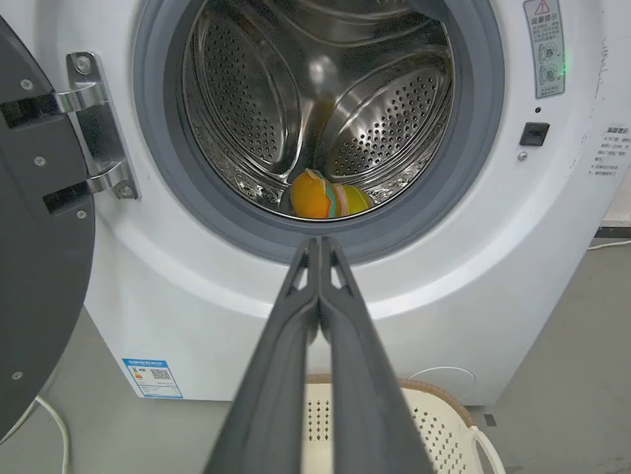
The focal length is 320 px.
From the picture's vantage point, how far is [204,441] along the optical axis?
0.523 meters

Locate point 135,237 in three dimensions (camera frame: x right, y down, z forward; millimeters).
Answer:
(-215, 2, 392)

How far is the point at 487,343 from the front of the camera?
1.445 feet

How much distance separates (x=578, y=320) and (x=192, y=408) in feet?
2.820

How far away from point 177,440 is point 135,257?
0.344 meters

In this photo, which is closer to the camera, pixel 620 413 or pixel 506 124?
pixel 506 124

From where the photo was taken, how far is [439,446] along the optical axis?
440mm

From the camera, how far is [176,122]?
1.147 feet

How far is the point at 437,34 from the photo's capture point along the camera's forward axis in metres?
0.320

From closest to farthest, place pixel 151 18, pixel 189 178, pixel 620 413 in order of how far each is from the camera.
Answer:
1. pixel 151 18
2. pixel 189 178
3. pixel 620 413

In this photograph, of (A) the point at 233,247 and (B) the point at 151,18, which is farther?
(A) the point at 233,247

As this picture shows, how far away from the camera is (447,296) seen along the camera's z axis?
0.393 m

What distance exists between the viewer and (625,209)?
0.874 meters

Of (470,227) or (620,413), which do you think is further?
(620,413)

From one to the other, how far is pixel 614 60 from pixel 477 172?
139mm

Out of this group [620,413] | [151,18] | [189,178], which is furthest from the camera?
[620,413]

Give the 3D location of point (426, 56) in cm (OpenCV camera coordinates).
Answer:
(12.0, -19.4, 34.7)

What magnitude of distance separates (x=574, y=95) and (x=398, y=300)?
28.3 cm

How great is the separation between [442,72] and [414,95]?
4.8cm

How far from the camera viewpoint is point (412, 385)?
0.441 meters

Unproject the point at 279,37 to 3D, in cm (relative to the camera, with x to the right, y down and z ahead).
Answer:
(-4.1, -22.9, 37.7)

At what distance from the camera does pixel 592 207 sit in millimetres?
321

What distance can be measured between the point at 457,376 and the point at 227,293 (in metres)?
0.374
